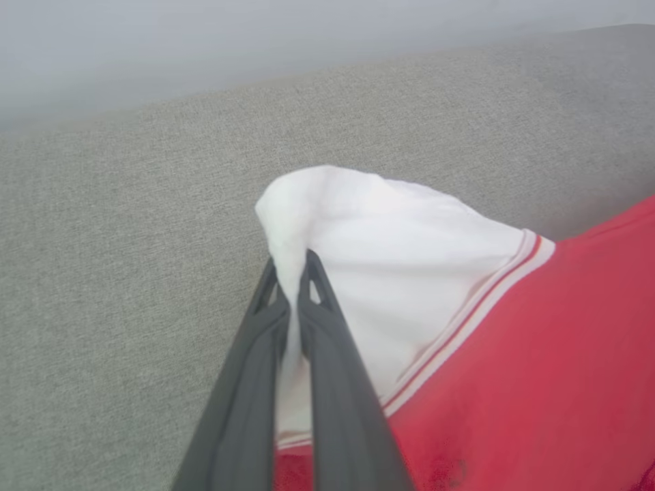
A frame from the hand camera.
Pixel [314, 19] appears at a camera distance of 43.9 centimeters.
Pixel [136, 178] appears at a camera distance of 24.9 centimeters.
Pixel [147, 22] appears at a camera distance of 36.6 centimeters.
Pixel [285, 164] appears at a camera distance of 26.6 centimeters.
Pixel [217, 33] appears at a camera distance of 40.7 centimeters.
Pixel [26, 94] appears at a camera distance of 38.7 centimeters.
